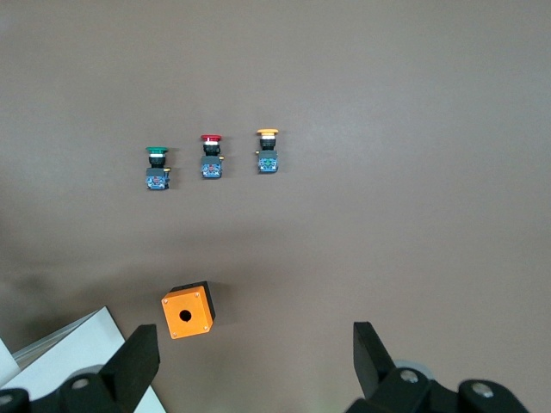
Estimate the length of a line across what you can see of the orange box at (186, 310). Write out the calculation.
Actual size: about 8.6 cm
Edges: (165, 316), (212, 304)
Size in pixels = sqrt((212 - 165)^2 + (316 - 304)^2) = 49 px
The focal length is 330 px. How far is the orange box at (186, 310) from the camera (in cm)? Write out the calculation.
Depth = focal length * actual size / size in pixels = 330 * 8.6 / 49 = 57.9 cm
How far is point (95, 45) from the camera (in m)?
0.61
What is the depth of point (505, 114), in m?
0.62
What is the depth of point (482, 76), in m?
0.61
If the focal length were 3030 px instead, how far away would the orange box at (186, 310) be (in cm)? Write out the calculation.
Depth = focal length * actual size / size in pixels = 3030 * 8.6 / 49 = 531.8 cm
